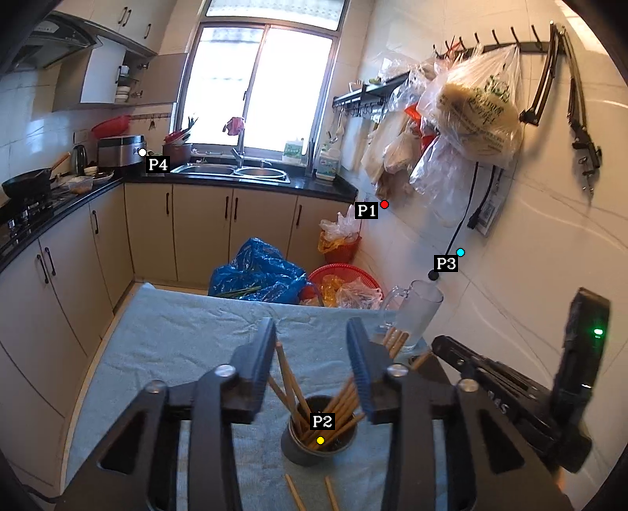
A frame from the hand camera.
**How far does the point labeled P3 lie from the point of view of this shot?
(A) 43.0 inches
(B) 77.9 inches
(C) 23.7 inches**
C

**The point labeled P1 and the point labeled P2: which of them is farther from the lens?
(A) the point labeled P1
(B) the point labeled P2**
A

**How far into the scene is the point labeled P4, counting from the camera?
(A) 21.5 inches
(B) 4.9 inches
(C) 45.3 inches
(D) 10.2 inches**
C

